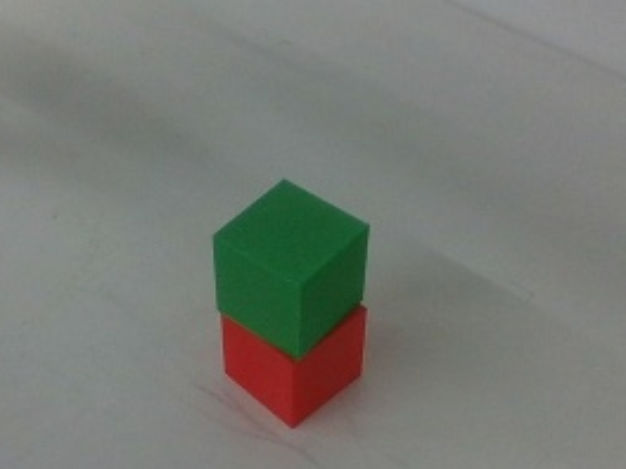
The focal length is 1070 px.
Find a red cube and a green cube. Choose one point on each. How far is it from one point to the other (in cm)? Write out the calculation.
Red cube: at (285, 382), depth ≈ 50.5 cm
Green cube: at (292, 245), depth ≈ 46.0 cm
Difference in the image plane ≈ 6.3 cm
Depth difference = 50.5 - 46.0 = 4.5 cm
Distance = √(difference in the image plane² + depth difference²) = √(6.3² + 4.5²) = 7.7 cm
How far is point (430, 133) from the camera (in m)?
0.663
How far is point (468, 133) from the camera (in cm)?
66.3
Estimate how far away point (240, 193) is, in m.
0.629
